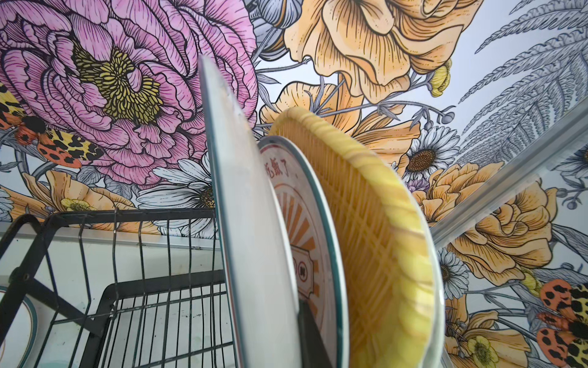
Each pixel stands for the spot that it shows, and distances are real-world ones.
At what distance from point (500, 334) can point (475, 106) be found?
1.457ft

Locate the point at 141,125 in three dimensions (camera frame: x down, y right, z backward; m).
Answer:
(-0.098, -0.222, -0.311)

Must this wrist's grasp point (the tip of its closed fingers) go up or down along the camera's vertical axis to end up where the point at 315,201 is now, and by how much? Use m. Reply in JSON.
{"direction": "up", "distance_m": 0.048}

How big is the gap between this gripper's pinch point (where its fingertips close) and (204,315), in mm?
359

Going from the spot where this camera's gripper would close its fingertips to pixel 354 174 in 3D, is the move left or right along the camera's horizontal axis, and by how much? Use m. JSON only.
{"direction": "right", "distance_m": 0.030}

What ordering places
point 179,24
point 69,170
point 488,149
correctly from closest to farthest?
point 179,24 < point 69,170 < point 488,149

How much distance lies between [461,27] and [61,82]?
51.8 cm

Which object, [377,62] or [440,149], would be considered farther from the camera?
[440,149]

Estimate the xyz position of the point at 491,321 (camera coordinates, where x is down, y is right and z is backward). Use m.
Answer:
(0.256, 0.446, -0.448)

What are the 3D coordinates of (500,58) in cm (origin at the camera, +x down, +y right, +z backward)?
(-18.3, 30.3, -29.4)

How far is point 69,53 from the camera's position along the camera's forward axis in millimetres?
247

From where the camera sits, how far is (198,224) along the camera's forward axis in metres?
0.473

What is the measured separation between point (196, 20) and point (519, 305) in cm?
71.4

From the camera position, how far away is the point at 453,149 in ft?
1.292

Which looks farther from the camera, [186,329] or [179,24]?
[186,329]

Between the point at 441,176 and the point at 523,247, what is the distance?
0.658 feet

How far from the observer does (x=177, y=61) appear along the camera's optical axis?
0.859ft

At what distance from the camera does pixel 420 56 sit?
0.284 meters

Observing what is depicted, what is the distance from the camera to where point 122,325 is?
0.341 m

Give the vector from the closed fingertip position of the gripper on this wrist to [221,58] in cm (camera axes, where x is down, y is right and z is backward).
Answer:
(-21.4, -8.5, -17.0)

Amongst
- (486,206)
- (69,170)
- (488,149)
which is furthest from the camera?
(486,206)

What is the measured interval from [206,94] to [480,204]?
625 mm

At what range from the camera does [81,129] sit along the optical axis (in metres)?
0.307

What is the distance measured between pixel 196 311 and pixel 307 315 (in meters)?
0.380

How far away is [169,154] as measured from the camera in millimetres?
347

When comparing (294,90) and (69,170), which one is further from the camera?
(69,170)

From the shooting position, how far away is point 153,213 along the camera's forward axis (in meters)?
0.225
